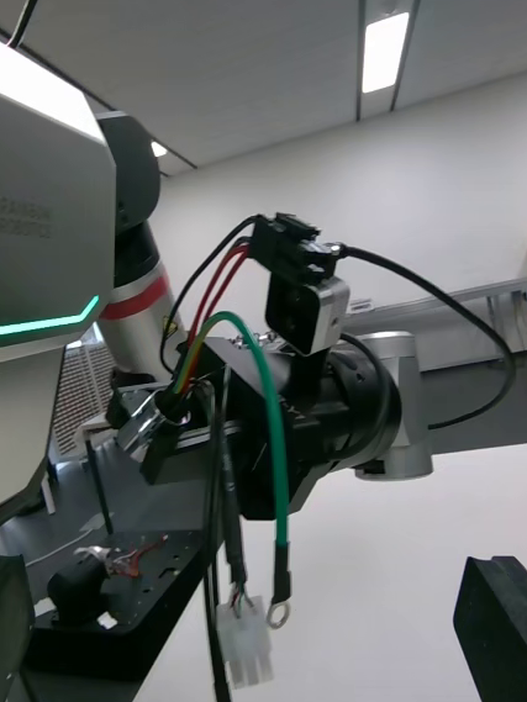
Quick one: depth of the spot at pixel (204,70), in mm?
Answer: The camera is 3255mm from the spot at pixel (204,70).
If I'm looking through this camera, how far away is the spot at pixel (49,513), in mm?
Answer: I'd say 3341mm.
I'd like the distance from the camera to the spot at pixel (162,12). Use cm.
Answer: That's 256.5cm.
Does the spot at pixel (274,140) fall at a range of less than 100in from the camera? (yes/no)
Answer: no
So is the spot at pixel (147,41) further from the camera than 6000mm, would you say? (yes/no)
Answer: no
